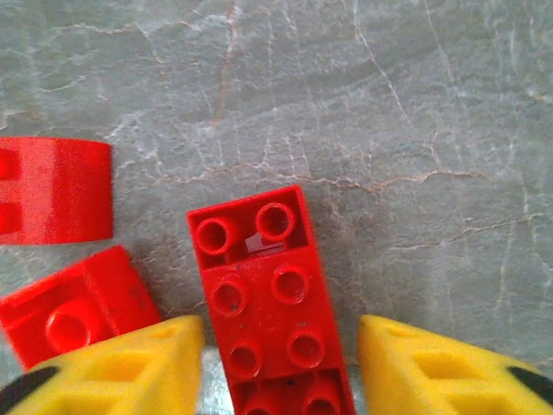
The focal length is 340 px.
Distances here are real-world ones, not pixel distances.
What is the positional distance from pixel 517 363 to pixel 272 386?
0.056 metres

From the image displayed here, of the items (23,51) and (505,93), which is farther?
(23,51)

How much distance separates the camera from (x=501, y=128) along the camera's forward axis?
0.095 m

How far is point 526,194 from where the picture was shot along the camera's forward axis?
0.095m

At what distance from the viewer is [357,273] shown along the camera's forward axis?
0.336 ft

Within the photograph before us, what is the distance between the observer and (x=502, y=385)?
5.8cm

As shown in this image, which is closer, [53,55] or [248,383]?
[248,383]

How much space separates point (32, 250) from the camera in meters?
0.119

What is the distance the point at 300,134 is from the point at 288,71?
20mm

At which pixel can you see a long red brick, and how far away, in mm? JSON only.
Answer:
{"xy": [268, 303], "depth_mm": 86}

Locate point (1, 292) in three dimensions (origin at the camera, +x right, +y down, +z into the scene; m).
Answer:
(-0.101, 0.032, 0.121)

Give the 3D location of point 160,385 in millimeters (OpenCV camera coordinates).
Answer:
(-22, 34, 63)

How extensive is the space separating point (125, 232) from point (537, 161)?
12.8 cm

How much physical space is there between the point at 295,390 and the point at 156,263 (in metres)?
0.059

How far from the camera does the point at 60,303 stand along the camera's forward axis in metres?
0.098

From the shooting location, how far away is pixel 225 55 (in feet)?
0.349

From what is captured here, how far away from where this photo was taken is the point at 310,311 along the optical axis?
0.277 feet
